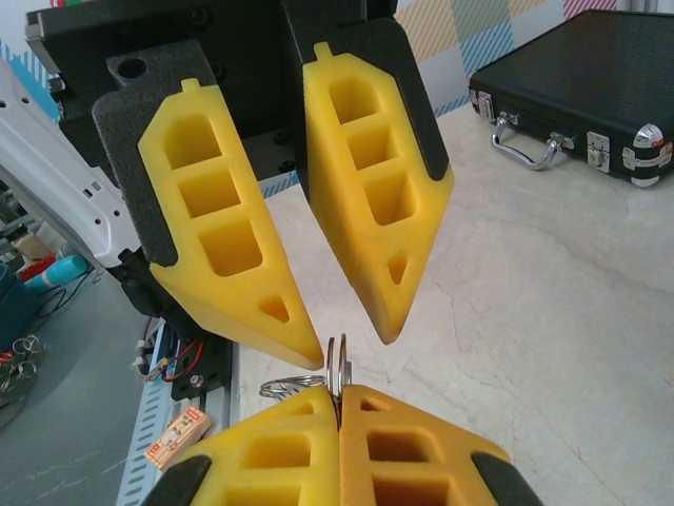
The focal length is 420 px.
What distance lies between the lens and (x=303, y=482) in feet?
0.189

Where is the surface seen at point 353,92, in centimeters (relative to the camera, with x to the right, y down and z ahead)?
(0.5, -3.9, 9.9)

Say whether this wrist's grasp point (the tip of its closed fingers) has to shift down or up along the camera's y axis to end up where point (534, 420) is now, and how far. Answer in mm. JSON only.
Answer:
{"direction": "down", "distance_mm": 83}

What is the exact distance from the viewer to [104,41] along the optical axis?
0.095 metres

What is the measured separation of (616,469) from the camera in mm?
254

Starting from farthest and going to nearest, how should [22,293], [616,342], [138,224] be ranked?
[22,293], [616,342], [138,224]

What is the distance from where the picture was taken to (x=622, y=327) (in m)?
0.315

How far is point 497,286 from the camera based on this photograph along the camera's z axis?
0.389m

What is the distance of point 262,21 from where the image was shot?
0.104 m

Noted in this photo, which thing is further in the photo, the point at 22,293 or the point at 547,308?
the point at 22,293

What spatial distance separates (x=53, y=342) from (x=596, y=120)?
788 mm

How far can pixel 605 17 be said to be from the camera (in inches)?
21.46

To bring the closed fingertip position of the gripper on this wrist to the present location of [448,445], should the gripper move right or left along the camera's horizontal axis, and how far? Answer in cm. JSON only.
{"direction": "right", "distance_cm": 1.7}

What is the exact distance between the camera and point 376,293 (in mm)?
96

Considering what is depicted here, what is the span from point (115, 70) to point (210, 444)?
0.268 ft

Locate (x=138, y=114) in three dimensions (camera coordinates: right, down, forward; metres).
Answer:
(-0.041, -0.030, 0.088)

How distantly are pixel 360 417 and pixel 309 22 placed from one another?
0.289 feet

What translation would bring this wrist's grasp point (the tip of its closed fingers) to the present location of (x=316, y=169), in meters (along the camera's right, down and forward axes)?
(-0.006, -0.058, 0.020)

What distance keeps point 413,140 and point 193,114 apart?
4.9 centimetres

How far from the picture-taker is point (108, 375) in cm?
52.8

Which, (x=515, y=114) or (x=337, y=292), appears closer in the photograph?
(x=337, y=292)

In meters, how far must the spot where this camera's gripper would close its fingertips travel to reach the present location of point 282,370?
0.340

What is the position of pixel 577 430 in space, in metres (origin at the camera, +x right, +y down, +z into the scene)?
(0.166, 0.119, 0.278)

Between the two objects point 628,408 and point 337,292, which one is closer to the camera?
point 628,408

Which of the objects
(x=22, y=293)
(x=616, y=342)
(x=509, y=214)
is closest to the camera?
(x=616, y=342)

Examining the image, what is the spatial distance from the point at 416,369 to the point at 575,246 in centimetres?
19.0

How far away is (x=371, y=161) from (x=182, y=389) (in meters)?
0.416
